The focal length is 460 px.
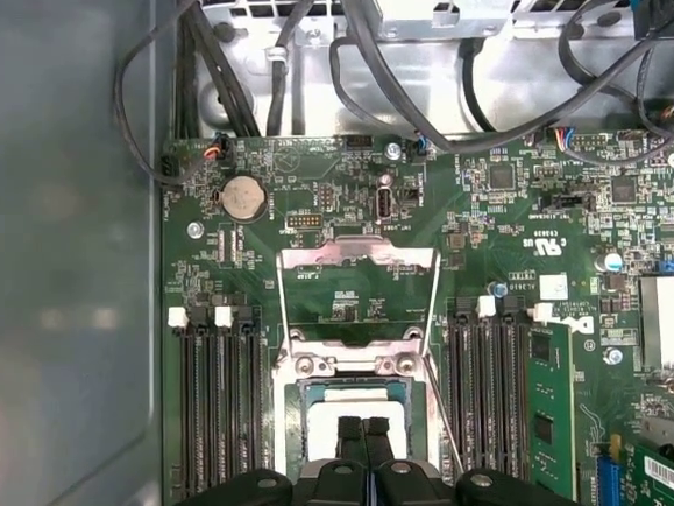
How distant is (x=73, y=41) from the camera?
15.4cm

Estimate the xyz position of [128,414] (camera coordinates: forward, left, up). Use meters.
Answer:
(0.186, 0.085, -0.066)

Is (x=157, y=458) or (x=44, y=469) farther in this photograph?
(x=157, y=458)

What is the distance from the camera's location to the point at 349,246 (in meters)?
0.22

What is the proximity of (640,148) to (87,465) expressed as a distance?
0.27 metres

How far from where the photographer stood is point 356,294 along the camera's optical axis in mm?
217

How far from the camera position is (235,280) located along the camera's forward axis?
0.714 ft

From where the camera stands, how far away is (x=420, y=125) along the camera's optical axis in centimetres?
18.6

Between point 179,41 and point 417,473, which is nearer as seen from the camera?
point 417,473

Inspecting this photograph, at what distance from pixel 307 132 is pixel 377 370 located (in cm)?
12.2

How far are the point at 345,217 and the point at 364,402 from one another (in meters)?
0.09

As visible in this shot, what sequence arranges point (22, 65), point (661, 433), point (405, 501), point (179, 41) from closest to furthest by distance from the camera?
point (405, 501), point (22, 65), point (661, 433), point (179, 41)

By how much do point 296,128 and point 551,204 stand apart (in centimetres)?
13.0

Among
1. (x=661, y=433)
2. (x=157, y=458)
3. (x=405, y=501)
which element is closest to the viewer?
(x=405, y=501)

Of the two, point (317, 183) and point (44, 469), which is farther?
point (317, 183)

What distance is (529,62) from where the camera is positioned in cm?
23.7

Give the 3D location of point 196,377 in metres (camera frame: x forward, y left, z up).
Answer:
(0.213, 0.065, -0.058)

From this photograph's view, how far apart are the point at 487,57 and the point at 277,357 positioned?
18.3 cm

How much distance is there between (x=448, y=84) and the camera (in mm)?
235

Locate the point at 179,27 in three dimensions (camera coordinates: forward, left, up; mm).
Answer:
(235, 80, 115)

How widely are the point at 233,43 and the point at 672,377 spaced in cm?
27.1

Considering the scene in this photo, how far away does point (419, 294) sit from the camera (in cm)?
21.6

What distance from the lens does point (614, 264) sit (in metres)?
0.21
